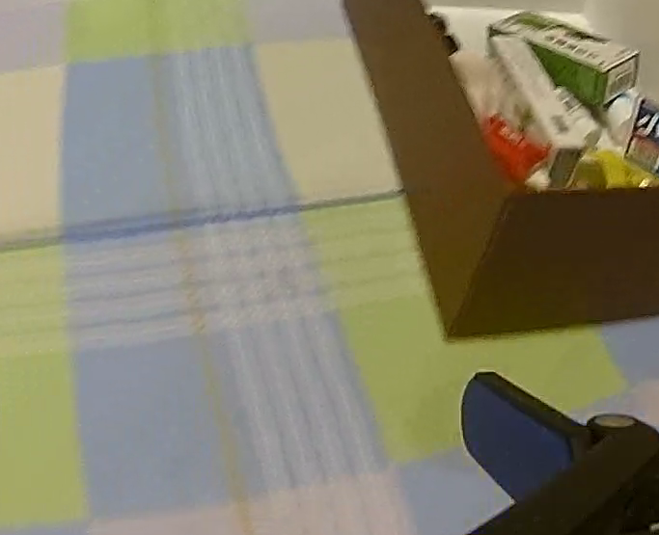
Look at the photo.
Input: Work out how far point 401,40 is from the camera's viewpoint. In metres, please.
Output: 0.431
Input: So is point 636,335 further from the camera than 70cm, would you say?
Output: No.
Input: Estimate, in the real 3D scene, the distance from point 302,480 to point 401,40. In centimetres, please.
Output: 26.7
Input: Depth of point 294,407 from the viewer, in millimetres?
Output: 355
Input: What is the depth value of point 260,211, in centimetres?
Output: 43.5
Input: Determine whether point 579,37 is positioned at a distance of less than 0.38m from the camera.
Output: No.
